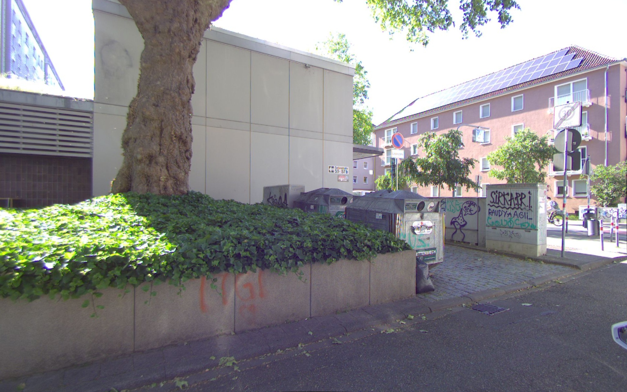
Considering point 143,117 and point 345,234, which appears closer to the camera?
point 345,234

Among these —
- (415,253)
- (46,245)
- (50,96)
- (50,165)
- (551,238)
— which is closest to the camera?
(46,245)

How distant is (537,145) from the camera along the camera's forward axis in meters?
24.0

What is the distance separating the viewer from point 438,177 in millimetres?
17290

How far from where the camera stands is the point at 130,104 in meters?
6.43

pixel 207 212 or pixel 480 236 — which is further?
pixel 480 236

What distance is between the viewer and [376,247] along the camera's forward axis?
4.82m

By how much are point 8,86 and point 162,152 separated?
22.4ft

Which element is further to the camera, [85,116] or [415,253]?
[85,116]

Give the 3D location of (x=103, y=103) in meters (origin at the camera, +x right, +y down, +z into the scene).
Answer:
(-6.58, -2.83, 9.95)

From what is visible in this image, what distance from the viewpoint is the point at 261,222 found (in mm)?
4834

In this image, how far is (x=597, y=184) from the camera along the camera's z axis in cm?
2393

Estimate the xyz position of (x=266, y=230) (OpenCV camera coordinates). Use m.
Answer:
(-0.73, 0.45, 4.78)

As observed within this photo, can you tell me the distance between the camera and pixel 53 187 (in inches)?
397

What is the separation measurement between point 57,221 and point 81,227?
0.25 metres

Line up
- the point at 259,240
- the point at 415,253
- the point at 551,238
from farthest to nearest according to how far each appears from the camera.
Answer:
1. the point at 551,238
2. the point at 415,253
3. the point at 259,240

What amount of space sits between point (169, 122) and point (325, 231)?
413 centimetres

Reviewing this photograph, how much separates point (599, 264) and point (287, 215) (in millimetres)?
7742

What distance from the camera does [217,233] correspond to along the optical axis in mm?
3855

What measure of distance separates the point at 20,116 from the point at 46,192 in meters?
2.26

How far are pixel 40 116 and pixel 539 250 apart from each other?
51.0ft

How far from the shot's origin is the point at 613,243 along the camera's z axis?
1047cm

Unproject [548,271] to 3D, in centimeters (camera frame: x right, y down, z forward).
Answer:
(497, 151, 687)
